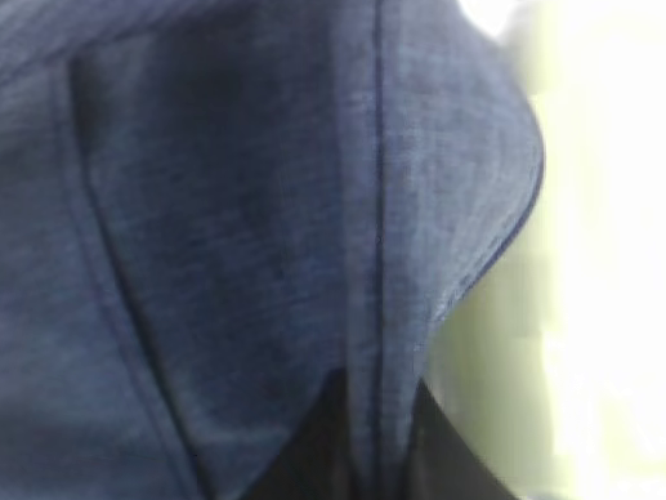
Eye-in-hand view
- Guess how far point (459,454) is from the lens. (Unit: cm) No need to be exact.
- ~9 cm.
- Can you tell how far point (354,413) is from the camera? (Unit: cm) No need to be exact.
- ~10 cm.
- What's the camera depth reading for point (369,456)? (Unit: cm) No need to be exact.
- ~9 cm.
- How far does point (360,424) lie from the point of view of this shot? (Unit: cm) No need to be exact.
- ~9 cm.
